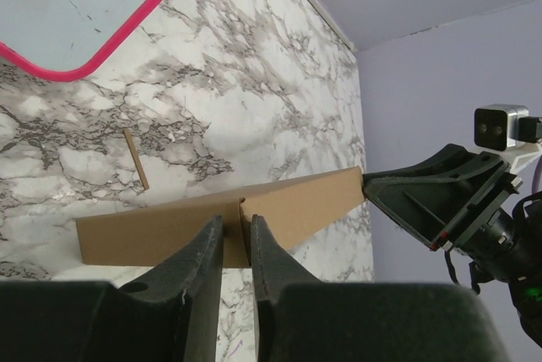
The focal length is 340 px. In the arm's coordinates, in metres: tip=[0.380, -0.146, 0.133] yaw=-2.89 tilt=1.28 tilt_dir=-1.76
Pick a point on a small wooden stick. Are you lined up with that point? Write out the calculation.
Small wooden stick: at (126, 131)
Where the gripper would land if it went straight down: (153, 225)
Gap right in the picture ≈ 0.028 m, ignoring height (the point only appears left of the landing spot because of the viewpoint)
Gap up in the picture ≈ 0.074 m
Picture right, in the arm's axes = (cos(yaw), sin(yaw)) = (cos(-2.89), sin(-2.89)) = (-0.969, -0.249)
Picture up, in the arm's axes = (-sin(yaw), cos(yaw)) = (0.249, -0.969)
Move = gap right × picture right + gap up × picture up = 0.028 × (-0.969, -0.249) + 0.074 × (0.249, -0.969) = (-0.009, -0.079) m
Goal = tip + move = (0.380, -0.146) + (-0.009, -0.079) = (0.371, -0.225) m
Length of the move = √((-0.009)² + (-0.079)²) = 0.080 m
Lined up (within 0.02 m)? 0.080 ≥ 0.02, so no
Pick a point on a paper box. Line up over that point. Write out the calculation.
Paper box: at (135, 237)
Where the gripper would land if it went straight down: (153, 225)
Gap right in the picture ≈ -0.003 m
Gap up in the picture ≈ -0.007 m
Picture right, in the arm's axes = (cos(yaw), sin(yaw)) = (cos(-2.89), sin(-2.89)) = (-0.969, -0.249)
Picture up, in the arm's axes = (-sin(yaw), cos(yaw)) = (0.249, -0.969)
Move = gap right × picture right + gap up × picture up = -0.003 × (-0.969, -0.249) + (-0.007) × (0.249, -0.969) = (0.001, 0.008) m
Goal = tip + move = (0.380, -0.146) + (0.001, 0.008) = (0.381, -0.138) m
Length of the move = √(0.001² + 0.008²) = 0.008 m
Lined up before the move (within 0.02 m)? 0.008 < 0.02, so yes
